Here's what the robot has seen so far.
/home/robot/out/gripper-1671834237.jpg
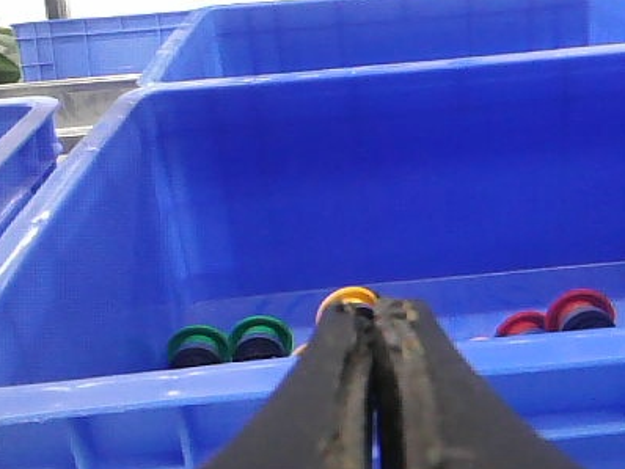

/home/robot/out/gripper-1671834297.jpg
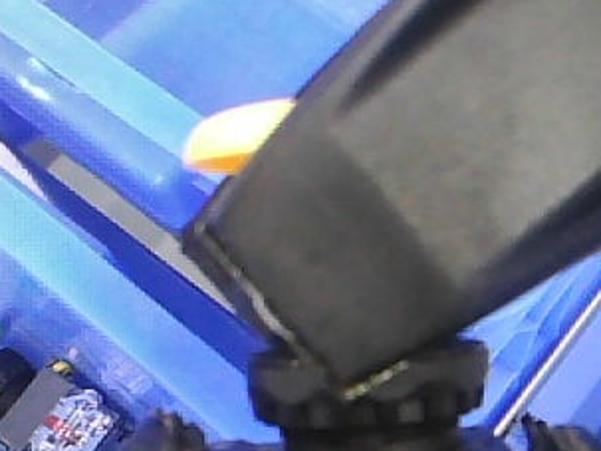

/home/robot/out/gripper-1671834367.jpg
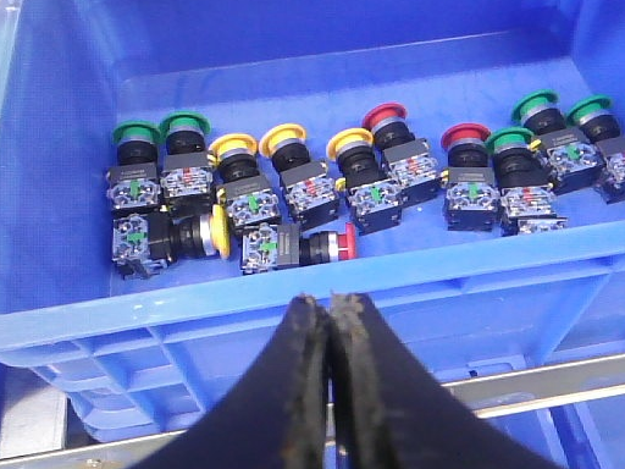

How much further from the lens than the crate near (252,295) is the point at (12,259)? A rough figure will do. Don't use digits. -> forty-three millimetres
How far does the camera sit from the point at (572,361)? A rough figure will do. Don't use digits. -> three hundred sixty-six millimetres
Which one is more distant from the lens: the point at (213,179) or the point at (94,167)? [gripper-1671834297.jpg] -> the point at (94,167)
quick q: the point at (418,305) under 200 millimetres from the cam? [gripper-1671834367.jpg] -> no
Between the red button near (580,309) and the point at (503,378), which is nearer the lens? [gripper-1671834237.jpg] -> the point at (503,378)
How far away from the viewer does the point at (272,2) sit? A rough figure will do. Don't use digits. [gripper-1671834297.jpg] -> five hundred one millimetres
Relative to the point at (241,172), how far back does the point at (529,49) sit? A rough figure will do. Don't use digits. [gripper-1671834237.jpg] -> two hundred forty-three millimetres
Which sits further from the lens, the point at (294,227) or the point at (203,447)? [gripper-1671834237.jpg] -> the point at (294,227)
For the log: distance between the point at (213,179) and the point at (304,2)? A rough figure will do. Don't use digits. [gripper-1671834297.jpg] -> two hundred thirty-six millimetres
